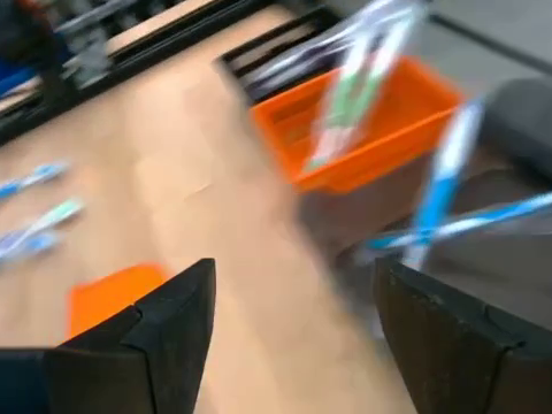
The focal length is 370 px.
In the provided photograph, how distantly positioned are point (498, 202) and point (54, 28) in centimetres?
59.5

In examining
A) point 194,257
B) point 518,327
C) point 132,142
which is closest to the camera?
point 518,327

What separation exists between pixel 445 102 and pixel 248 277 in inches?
8.55

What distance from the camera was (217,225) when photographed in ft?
1.161

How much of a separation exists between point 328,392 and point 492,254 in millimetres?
153

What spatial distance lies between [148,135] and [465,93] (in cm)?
36.0

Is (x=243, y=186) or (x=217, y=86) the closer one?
(x=243, y=186)

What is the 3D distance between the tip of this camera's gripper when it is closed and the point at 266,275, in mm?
204

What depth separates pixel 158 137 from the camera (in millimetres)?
465

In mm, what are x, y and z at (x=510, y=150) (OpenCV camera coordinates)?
(184, -45, 301)

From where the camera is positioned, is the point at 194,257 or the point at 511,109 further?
the point at 194,257

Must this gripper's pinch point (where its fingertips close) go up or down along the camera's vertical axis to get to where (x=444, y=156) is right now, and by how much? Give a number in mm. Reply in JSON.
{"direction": "up", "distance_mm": 54}

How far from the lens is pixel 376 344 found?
256mm

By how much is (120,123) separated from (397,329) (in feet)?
1.662

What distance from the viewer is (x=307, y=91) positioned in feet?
1.185

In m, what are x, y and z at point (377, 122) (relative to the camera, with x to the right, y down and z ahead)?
(0.101, -0.084, 0.376)

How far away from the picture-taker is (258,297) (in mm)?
299

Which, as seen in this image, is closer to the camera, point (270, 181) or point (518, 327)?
point (518, 327)

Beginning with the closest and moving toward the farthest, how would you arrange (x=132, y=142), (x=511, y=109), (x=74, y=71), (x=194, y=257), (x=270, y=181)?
(x=511, y=109), (x=194, y=257), (x=270, y=181), (x=132, y=142), (x=74, y=71)

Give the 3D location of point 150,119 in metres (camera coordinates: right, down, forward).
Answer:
(-0.171, -0.119, 0.496)

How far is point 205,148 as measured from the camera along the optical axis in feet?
1.409

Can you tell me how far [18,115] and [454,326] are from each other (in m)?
0.670

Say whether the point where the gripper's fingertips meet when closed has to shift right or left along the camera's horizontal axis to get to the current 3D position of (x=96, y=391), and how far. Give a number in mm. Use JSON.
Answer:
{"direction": "left", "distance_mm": 26}

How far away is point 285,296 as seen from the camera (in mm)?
294

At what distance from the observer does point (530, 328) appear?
6.6 cm

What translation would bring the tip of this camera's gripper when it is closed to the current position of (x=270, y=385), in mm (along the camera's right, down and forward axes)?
(-9, 105, 146)

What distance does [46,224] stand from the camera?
1.363 feet
